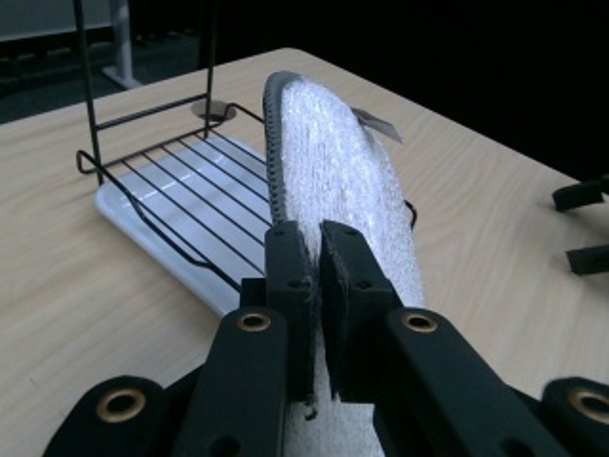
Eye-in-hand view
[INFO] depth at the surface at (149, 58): 205.0 centimeters
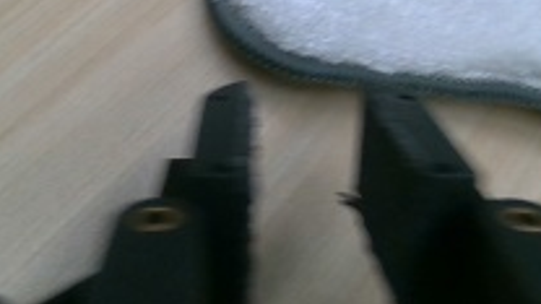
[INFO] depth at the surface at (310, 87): 15.0 centimeters
